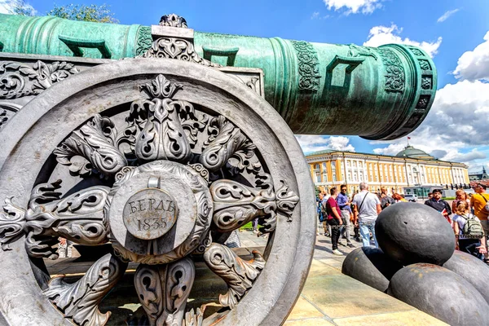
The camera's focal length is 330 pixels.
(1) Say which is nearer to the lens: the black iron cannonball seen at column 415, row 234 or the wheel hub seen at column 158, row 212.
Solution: the wheel hub
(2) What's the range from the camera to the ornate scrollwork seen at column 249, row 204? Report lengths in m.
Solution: 2.191 m
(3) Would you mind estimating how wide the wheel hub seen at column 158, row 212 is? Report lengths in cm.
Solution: 61.7 cm
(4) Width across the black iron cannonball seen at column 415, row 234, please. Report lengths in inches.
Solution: 32.6 in
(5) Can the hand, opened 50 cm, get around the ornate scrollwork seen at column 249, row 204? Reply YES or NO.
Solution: YES
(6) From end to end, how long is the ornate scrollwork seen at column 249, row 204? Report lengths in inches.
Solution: 21.5 in
